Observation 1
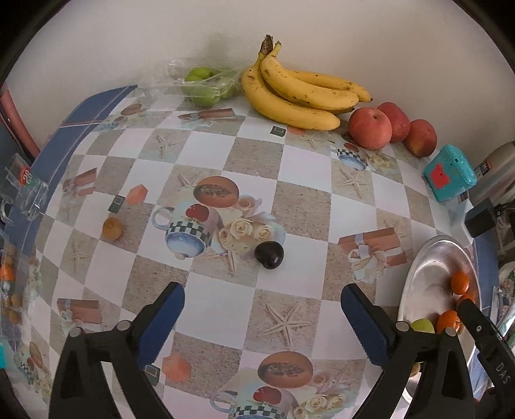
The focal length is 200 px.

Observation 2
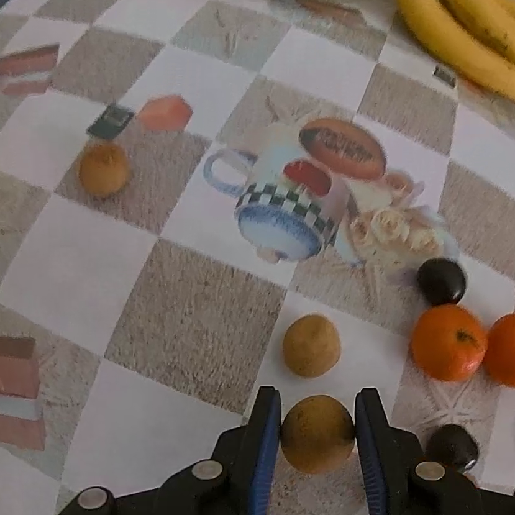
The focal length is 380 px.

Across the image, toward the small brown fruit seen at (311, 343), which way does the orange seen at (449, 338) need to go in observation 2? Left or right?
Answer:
left
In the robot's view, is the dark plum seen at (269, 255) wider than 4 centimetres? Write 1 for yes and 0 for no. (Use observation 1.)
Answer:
0
